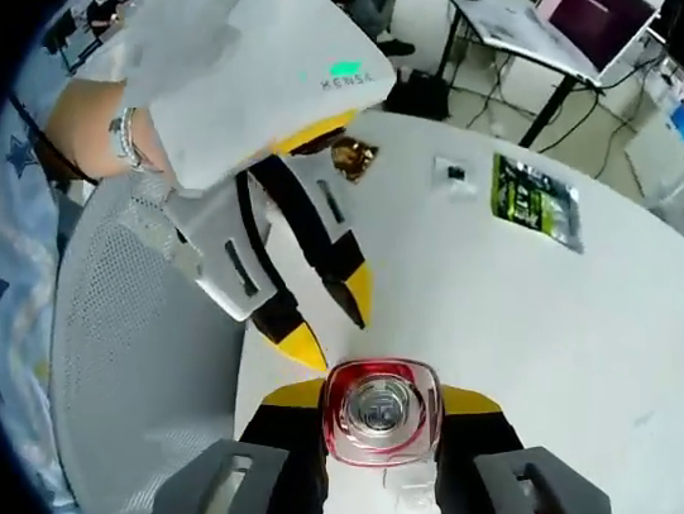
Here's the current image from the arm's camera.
Q: Please determine how far apart the green card at pixel [537, 199] and the bottle at pixel [382, 414] are.
[A] 354 mm [B] 216 mm
A: A
Q: camera to the bottle at pixel [382, 414] longer than camera to the green card at pixel [537, 199]?
[A] Yes [B] No
A: B
Q: Point [561, 298] and point [459, 160]: which one is nearer to the camera?
[A] point [561, 298] [B] point [459, 160]
A: A
Q: Does the camera see point [493, 233] at a greater distance than point [378, 489]?
[A] No [B] Yes
A: B
